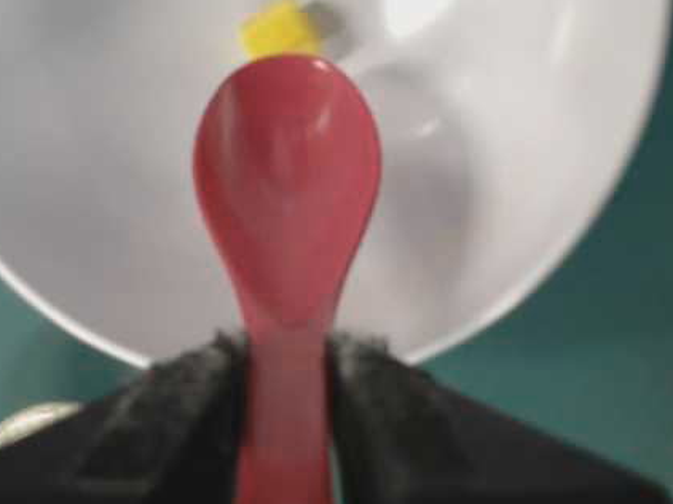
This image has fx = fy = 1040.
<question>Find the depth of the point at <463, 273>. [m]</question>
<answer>0.199 m</answer>
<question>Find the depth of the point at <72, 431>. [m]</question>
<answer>0.101 m</answer>
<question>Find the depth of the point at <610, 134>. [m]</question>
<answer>0.185 m</answer>
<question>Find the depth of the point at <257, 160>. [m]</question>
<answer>0.178 m</answer>
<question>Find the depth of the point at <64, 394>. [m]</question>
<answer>0.287 m</answer>
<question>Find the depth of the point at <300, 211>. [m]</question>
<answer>0.173 m</answer>
